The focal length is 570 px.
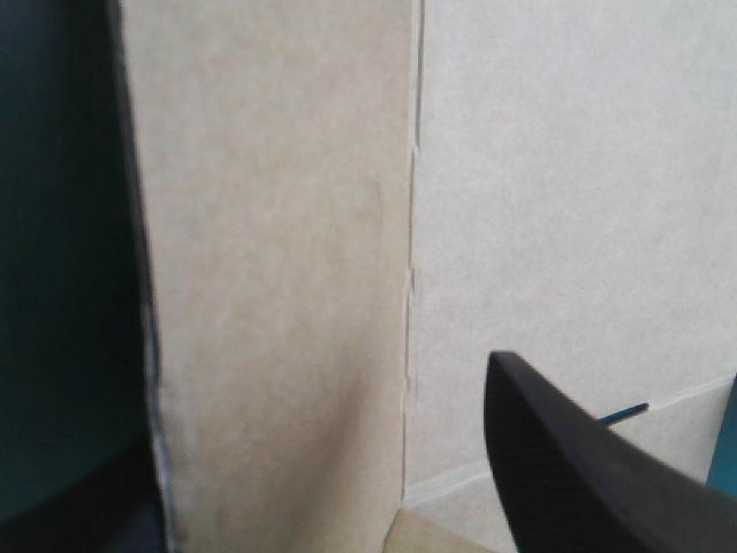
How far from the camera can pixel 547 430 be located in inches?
3.38

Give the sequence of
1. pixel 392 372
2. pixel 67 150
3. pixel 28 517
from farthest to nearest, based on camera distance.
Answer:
pixel 392 372 > pixel 67 150 > pixel 28 517

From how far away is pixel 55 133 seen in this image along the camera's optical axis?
0.115m

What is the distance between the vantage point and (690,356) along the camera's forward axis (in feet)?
0.820

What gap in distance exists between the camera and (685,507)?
6.5cm

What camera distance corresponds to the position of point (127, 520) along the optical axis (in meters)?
0.065

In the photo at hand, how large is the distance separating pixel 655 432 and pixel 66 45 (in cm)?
26.1

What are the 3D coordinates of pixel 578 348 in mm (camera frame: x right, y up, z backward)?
(80, -37, -213)

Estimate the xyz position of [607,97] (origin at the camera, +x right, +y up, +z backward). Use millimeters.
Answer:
(80, 50, -188)

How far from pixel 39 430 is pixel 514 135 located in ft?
0.481

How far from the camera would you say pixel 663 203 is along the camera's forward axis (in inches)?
8.50

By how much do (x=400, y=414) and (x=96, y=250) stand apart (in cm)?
9.9

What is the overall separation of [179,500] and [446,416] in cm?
12.6

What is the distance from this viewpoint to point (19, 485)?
12.8cm

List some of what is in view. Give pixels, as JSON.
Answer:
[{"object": "panel", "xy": [278, 289]}]

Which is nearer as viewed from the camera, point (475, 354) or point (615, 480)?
point (615, 480)

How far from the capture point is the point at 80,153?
4.64 inches
